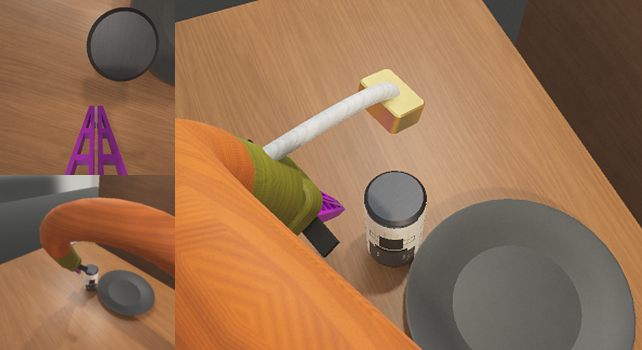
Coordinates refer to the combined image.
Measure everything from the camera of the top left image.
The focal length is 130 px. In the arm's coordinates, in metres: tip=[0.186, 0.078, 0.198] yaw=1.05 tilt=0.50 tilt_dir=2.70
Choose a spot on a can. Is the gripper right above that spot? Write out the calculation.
Can: at (123, 44)
Spot straight below the gripper: (99, 76)
Error right in the image ≈ 0.023 m
Error up in the image ≈ 0.058 m
Image right, in the arm's axes = (cos(yaw), sin(yaw)) = (cos(1.05), sin(1.05)) = (0.498, 0.867)
Image up, in the arm's axes = (-sin(yaw), cos(yaw)) = (-0.867, 0.498)
Move = error right · image right + error up · image up = 0.023 · (0.498, 0.867) + 0.058 · (-0.867, 0.498) = (-0.039, 0.049) m
Target = tip + move = (0.186, 0.078) + (-0.039, 0.049) = (0.147, 0.127) m
Length of the move = √((-0.039)² + 0.049²) = 0.063 m
Lined up (within 0.02 m)? 0.063 ≥ 0.02, so no
